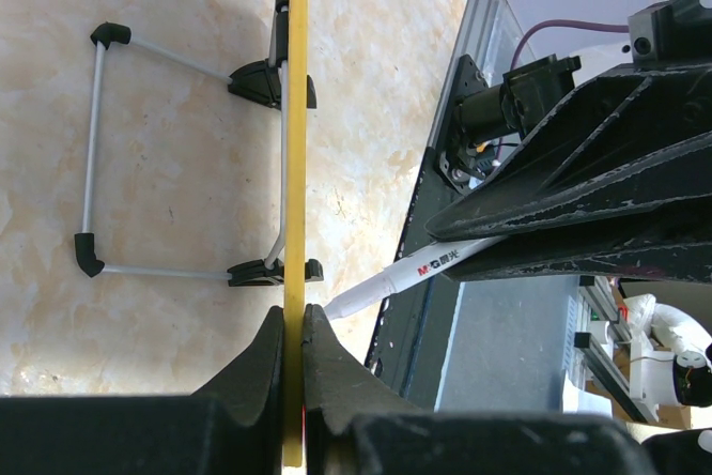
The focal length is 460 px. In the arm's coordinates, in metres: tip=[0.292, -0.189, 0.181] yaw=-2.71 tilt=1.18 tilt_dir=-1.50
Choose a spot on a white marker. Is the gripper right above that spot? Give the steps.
White marker: pixel (437, 256)
Where the gripper would land: (114, 326)
Gap right in the picture ≈ 0.039 m
Gap up in the picture ≈ 0.020 m
Picture right, in the arm's axes = (cos(yaw), sin(yaw)) = (cos(-2.71), sin(-2.71)) = (-0.908, -0.418)
Picture up, in the arm's axes = (-sin(yaw), cos(yaw)) = (0.418, -0.908)
Move = gap right × picture right + gap up × picture up = 0.039 × (-0.908, -0.418) + 0.020 × (0.418, -0.908) = (-0.027, -0.034) m
Target = tip + move = (0.292, -0.189) + (-0.027, -0.034) = (0.265, -0.223) m
Distance to move = √((-0.027)² + (-0.034)²) = 0.043 m
Lined up (within 0.02 m)? 0.043 ≥ 0.02, so no
